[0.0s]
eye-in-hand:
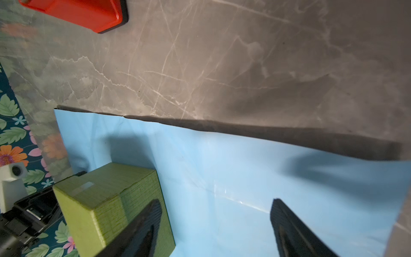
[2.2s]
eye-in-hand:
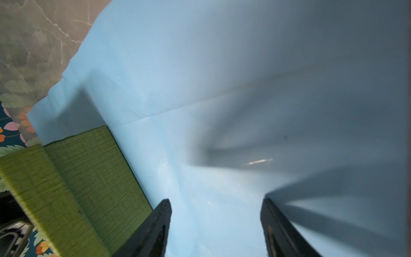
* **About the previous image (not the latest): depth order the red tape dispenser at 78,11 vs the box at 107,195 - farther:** box
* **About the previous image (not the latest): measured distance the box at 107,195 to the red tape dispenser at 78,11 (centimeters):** 17.5
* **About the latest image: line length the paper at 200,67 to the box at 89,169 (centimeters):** 14.4
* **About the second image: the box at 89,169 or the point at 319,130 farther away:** box at 89,169
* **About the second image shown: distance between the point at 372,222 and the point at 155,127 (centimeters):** 14.1
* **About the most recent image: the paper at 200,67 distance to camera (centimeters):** 8.2
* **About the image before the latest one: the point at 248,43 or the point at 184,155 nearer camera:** point at 248,43
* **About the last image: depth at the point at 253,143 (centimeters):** 8.4
